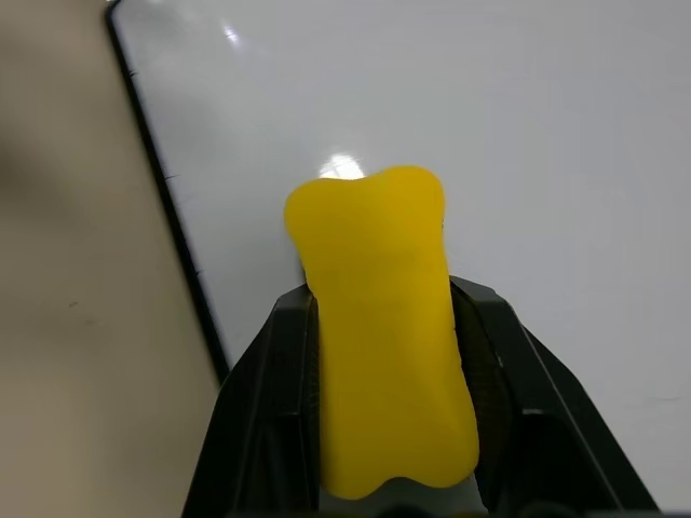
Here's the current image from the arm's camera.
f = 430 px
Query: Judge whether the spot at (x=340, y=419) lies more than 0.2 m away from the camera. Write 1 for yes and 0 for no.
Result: 0
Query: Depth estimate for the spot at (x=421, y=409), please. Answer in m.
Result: 0.075
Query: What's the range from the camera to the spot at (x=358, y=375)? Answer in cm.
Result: 7.9
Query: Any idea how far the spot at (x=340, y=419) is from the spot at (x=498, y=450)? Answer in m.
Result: 0.027
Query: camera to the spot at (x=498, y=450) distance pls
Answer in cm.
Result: 6.5
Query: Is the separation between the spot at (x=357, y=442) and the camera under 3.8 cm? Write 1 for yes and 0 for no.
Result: 0
